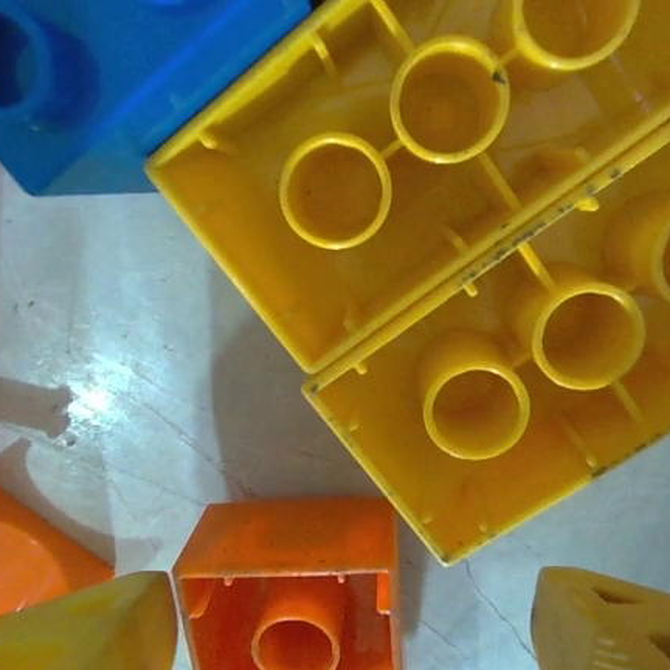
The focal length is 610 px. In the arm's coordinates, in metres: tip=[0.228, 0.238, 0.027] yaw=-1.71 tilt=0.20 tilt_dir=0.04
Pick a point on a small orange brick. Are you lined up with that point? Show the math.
Small orange brick: at (293, 613)
Spot straight below the gripper: (352, 604)
Error right in the picture ≈ -0.008 m
Error up in the picture ≈ 0.002 m
Picture right, in the arm's axes = (cos(yaw), sin(yaw)) = (cos(-1.71), sin(-1.71)) = (-0.139, -0.990)
Picture up, in the arm's axes = (-sin(yaw), cos(yaw)) = (0.990, -0.139)
Move = error right × picture right + error up × picture up = -0.008 × (-0.139, -0.990) + 0.002 × (0.990, -0.139) = (0.003, 0.008) m
Goal = tip + move = (0.228, 0.238) + (0.003, 0.008) = (0.231, 0.246) m
Distance to move = √(0.003² + 0.008²) = 0.009 m
Lined up (within 0.02 m)? 0.009 < 0.02, so yes
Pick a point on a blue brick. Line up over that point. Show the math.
Blue brick: at (87, 78)
Spot straight below the gripper: (352, 604)
Error right in the picture ≈ -0.022 m
Error up in the picture ≈ 0.070 m
Picture right, in the arm's axes = (cos(yaw), sin(yaw)) = (cos(-1.71), sin(-1.71)) = (-0.139, -0.990)
Picture up, in the arm's axes = (-sin(yaw), cos(yaw)) = (0.990, -0.139)
Move = error right × picture right + error up × picture up = -0.022 × (-0.139, -0.990) + 0.070 × (0.990, -0.139) = (0.072, 0.012) m
Goal = tip + move = (0.228, 0.238) + (0.072, 0.012) = (0.300, 0.250) m
Distance to move = √(0.072² + 0.012²) = 0.073 m
Lined up already (within 0.02 m)? 0.073 ≥ 0.02, so no
